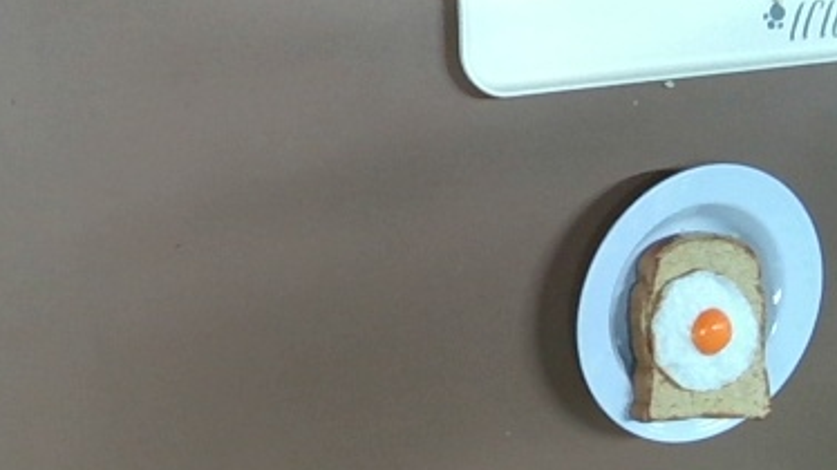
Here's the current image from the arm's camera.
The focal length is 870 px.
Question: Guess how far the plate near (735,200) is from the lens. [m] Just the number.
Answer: 0.644

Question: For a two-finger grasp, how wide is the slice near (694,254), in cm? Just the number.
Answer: 10.4

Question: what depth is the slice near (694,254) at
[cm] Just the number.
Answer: 63.1

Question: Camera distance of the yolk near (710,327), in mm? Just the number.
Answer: 641

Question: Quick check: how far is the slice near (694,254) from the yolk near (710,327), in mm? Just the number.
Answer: 59

